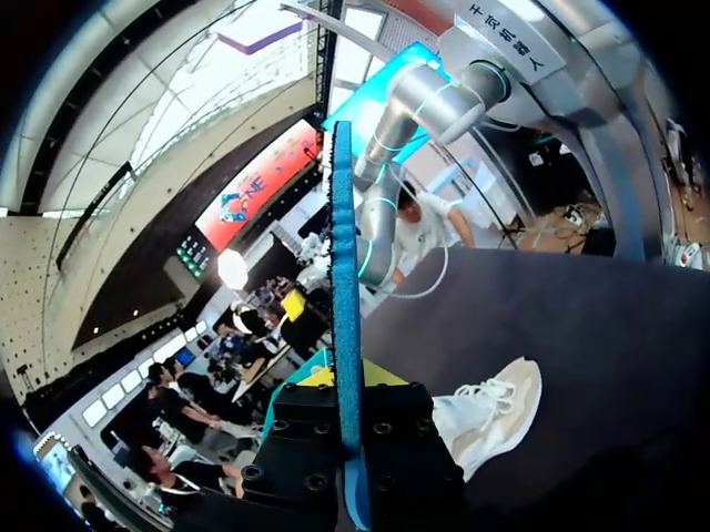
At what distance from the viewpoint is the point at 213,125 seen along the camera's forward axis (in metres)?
3.83

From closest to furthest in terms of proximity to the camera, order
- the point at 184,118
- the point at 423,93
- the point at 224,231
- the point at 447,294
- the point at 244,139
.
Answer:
the point at 423,93 < the point at 447,294 < the point at 184,118 < the point at 244,139 < the point at 224,231

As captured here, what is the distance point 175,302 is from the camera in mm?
5759

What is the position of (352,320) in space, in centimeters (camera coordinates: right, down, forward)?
(0.0, 1.5, 6.9)

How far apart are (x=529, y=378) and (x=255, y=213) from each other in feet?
22.06

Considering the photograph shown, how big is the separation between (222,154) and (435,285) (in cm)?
579.1

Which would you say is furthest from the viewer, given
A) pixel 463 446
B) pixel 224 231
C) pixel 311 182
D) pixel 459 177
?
pixel 311 182

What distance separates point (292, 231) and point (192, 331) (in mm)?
4494

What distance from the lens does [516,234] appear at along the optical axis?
71.95 inches

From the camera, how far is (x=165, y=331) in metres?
5.53

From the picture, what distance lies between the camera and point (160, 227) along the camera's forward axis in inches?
172.91

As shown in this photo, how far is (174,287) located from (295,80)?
670.1 cm

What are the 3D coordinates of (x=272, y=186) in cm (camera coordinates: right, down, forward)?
(-222.5, -233.8, 593.4)

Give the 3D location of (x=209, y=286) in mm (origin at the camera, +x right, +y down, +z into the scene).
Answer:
(-4257, 451, 6024)

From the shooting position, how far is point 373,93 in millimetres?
1324

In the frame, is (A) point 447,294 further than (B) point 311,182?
No

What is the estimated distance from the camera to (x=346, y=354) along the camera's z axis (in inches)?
2.69

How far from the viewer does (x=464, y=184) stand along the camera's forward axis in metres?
2.47

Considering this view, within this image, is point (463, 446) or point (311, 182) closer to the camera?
point (463, 446)

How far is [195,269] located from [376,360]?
272.24 inches

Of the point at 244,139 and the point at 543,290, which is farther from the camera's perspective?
the point at 244,139

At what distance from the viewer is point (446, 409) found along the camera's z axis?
23.1cm

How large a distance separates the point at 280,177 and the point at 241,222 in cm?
164.3
